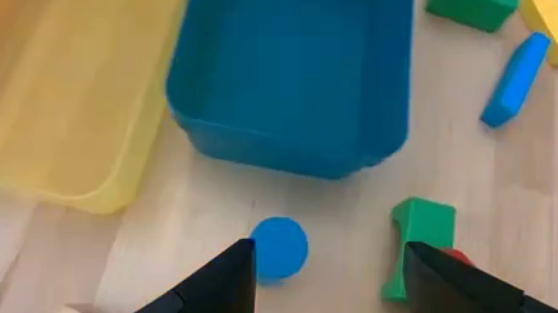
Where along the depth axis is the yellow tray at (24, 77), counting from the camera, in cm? around 26.8 cm
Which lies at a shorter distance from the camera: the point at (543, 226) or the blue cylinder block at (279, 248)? the blue cylinder block at (279, 248)
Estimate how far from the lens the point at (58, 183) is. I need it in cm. around 24.8 cm
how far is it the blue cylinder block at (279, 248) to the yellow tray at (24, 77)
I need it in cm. around 20.2 cm
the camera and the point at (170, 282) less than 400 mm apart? yes
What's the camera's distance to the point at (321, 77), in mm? around 298 mm
